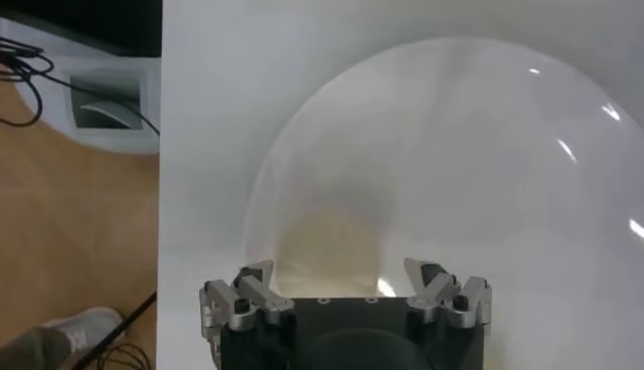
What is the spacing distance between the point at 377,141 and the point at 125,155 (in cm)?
101.6

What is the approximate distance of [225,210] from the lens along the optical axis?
26.6cm

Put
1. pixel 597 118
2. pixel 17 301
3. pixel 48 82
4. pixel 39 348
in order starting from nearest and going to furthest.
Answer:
pixel 597 118 < pixel 48 82 < pixel 39 348 < pixel 17 301

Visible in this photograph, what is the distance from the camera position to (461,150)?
0.828 ft

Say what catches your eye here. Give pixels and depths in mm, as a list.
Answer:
- white plate (453, 171): 255 mm

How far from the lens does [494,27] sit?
254 millimetres

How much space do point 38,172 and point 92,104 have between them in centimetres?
45.9

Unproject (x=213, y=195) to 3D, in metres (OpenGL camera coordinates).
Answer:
(-0.089, -0.004, -0.266)

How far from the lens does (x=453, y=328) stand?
0.144 m

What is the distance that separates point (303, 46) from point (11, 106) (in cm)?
123.7

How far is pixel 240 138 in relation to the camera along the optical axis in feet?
0.864

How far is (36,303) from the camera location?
1053 mm

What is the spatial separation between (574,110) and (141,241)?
1.116 metres

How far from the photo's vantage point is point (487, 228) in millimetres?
258

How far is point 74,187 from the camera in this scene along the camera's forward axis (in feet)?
3.382

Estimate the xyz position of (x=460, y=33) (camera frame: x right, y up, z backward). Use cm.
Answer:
(10.5, 12.2, -25.5)

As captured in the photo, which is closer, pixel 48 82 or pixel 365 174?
pixel 365 174
